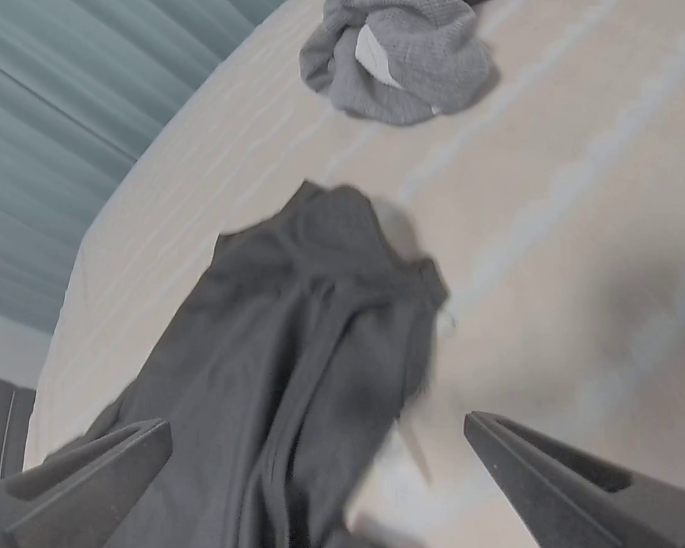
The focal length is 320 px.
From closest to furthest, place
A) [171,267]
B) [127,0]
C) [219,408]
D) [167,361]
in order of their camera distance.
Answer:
[219,408], [167,361], [171,267], [127,0]

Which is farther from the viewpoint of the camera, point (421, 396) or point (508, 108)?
point (508, 108)

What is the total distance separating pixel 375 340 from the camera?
0.150 metres

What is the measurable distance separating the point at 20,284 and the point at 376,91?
2357 mm

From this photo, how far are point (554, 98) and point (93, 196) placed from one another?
1.760m

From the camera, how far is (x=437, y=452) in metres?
0.129

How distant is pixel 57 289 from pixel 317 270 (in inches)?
88.89

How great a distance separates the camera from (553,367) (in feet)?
0.385

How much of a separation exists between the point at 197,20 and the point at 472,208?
1.347 metres

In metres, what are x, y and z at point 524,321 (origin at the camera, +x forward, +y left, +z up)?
(0.132, -0.080, -0.021)

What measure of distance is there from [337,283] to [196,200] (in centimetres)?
33.0

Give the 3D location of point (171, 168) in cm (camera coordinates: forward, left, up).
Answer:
(57.8, 34.4, 21.5)

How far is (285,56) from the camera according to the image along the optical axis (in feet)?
1.525

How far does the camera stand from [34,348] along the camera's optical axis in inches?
64.08

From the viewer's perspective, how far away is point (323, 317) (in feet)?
0.562

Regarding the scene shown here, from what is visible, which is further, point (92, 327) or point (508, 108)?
point (92, 327)

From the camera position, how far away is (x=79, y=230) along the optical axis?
136.3 cm

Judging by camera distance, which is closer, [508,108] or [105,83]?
[508,108]

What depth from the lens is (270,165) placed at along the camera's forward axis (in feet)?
1.038

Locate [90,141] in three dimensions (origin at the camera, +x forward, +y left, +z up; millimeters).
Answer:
(1091, 1096, 581)

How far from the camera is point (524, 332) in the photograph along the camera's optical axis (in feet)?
0.426

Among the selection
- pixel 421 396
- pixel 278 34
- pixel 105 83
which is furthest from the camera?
pixel 105 83

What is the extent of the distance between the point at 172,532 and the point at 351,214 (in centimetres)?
25.9
